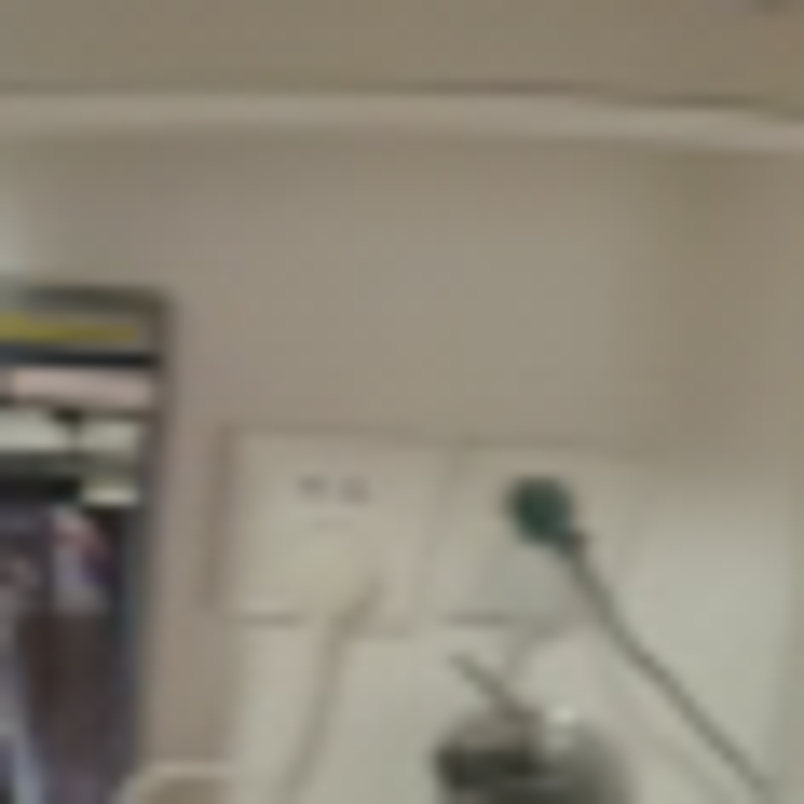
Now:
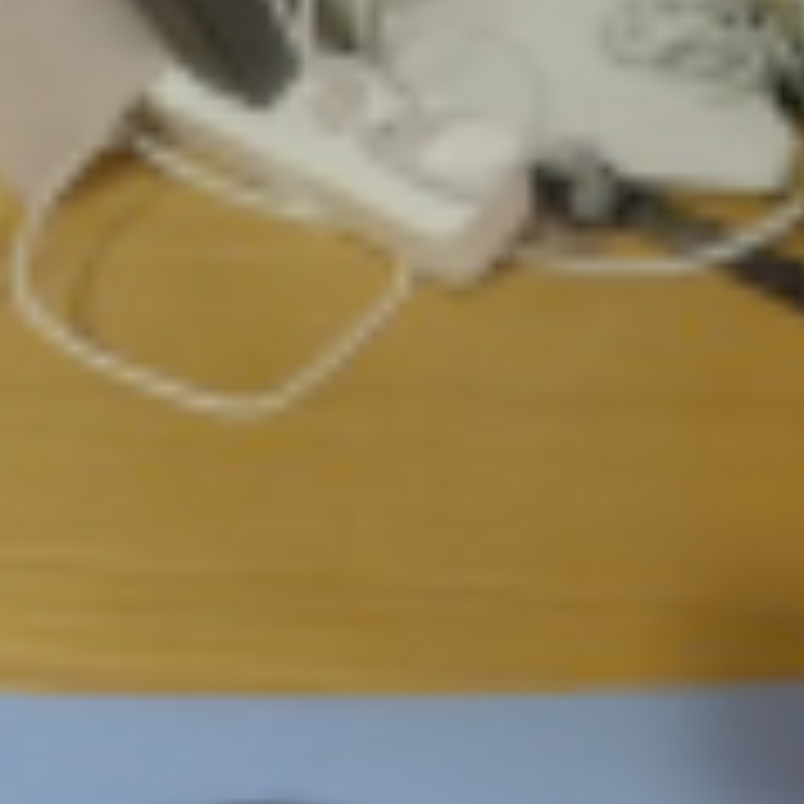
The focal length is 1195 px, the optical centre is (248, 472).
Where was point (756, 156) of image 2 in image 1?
out of view
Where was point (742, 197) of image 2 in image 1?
out of view
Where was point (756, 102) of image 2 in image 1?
out of view
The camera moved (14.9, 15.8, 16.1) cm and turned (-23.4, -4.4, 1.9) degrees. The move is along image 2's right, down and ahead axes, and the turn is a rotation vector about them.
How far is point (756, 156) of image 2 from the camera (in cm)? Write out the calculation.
In image 1: out of view, so can't triangulate
Estimated depth ≈ 37.2 cm
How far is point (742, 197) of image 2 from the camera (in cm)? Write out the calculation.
In image 1: out of view, so can't triangulate
Estimated depth ≈ 36.7 cm
